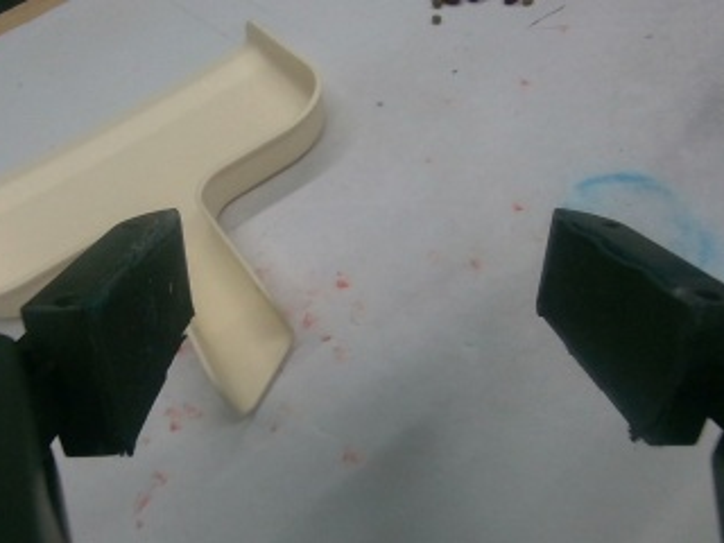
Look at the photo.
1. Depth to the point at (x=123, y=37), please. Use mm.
300 mm
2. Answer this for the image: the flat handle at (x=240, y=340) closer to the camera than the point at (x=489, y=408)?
no
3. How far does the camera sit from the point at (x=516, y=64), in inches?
8.9 in
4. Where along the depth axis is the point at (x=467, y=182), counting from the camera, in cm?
19.1 cm
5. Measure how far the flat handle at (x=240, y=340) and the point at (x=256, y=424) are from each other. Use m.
0.030 m
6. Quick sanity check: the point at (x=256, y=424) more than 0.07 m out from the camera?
yes
